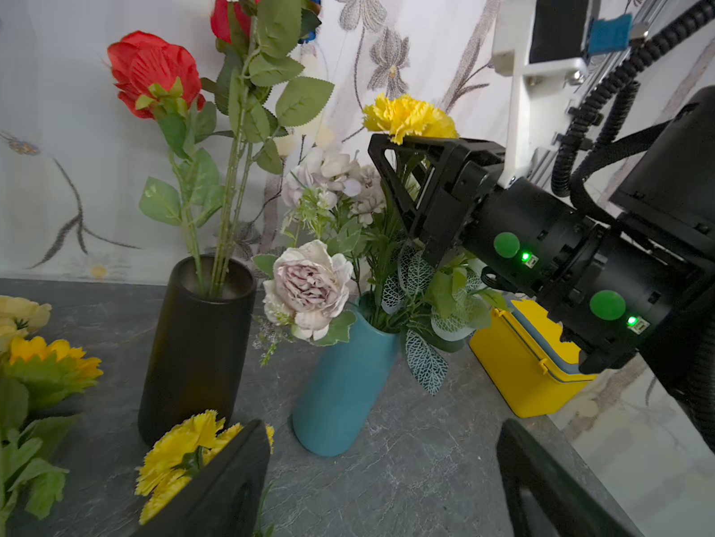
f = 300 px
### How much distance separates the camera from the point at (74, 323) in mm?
423

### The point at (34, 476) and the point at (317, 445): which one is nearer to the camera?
point at (34, 476)

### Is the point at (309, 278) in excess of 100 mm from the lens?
Yes

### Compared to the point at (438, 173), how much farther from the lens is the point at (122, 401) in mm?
204

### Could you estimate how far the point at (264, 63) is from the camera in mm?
264

